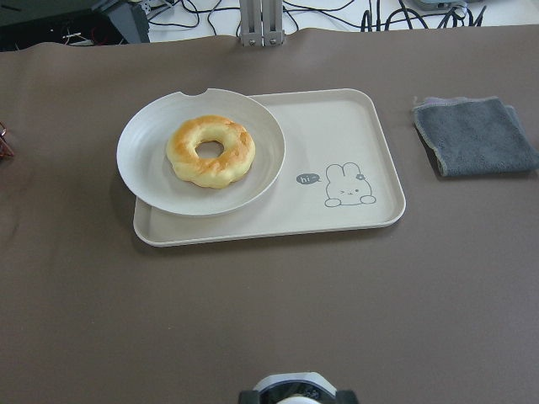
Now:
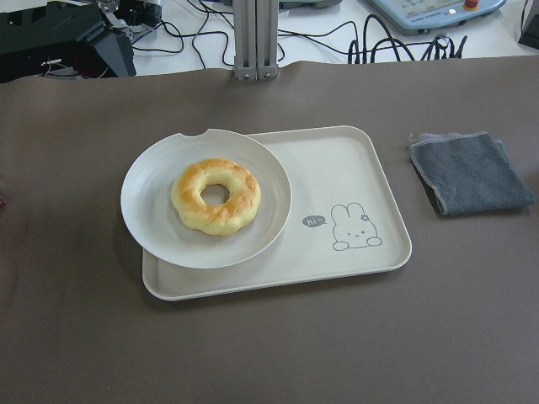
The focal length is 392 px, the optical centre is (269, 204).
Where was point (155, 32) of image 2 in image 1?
[173, 8]
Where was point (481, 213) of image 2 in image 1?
[484, 176]
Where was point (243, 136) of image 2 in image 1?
[243, 96]
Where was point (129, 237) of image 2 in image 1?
[124, 187]
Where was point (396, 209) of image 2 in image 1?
[393, 169]
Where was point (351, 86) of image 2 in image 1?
[358, 52]
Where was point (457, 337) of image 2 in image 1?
[447, 295]
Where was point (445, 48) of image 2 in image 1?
[462, 19]
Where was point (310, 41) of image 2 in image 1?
[324, 16]
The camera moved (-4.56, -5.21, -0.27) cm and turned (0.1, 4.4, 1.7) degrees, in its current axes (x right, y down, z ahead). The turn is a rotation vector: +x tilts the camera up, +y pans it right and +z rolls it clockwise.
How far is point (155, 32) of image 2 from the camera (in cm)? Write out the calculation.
Same point in image 1: (173, 8)
Lens distortion: small
Without the rotation = (173, 8) rotated by (-0.1, -4.4, -1.7) degrees = (135, 8)
Disparity in y = 8 − 32 = -24 px
Pixels from centre = 8 − 204 = -196 px
Depth = (focal length × move down − pixels from centre × move ahead) ÷ disparity = (392 × (-5.21) − (-196) × (-0.27)) ÷ (-24) = (-2042.32 − 52.92) ÷ (-24) = -2095.24 ÷ (-24) = 87.3 cm
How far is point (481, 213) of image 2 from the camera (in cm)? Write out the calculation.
Same point in image 1: (484, 176)
Lens distortion: small
Without the rotation = (484, 176) rotated by (-0.1, -4.4, -1.7) degrees = (445, 172)
Disparity in y = 172 − 213 = -41 px
Pixels from centre = 172 − 204 = -32 px
Depth = (focal length × move down − pixels from centre × move ahead) ÷ disparity = (392 × (-5.21) − (-32) × (-0.27)) ÷ (-41) = (-2042.32 − 8.64) ÷ (-41) = -2050.96 ÷ (-41) = 50.0 cm
